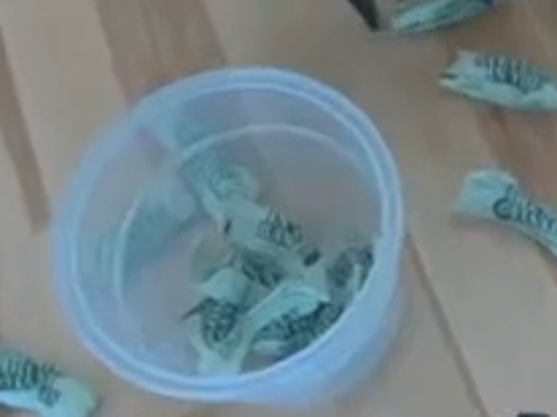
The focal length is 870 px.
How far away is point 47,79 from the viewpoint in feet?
1.398

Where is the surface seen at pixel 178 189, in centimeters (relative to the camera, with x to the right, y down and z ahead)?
(-3.1, -0.6, 31.1)

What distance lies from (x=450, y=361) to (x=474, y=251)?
0.045 m

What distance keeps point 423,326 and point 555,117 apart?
10.3 cm

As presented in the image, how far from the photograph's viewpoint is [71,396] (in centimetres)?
34.8

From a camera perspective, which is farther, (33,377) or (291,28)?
(291,28)

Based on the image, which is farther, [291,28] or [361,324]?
[291,28]

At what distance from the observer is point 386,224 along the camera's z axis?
10.11 inches

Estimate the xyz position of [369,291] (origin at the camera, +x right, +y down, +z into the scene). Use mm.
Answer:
(26, 24, 248)

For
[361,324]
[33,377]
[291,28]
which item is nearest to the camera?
[361,324]

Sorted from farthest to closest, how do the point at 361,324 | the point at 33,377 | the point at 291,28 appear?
the point at 291,28 > the point at 33,377 > the point at 361,324

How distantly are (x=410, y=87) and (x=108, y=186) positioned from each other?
0.464ft

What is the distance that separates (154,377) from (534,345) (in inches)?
5.51

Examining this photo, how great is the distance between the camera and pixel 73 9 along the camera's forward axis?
438 millimetres

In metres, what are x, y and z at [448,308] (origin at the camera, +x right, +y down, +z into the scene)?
(0.065, 0.038, 0.329)

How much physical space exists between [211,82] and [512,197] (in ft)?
0.390

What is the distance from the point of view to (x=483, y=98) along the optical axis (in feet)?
1.178

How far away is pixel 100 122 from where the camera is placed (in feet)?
1.340

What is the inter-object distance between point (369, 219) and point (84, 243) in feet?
0.312

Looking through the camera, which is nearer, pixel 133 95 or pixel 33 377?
pixel 33 377

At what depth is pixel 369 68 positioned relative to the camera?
383 mm

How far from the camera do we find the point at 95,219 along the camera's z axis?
0.290 m

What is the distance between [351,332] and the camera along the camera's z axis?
10.08 inches
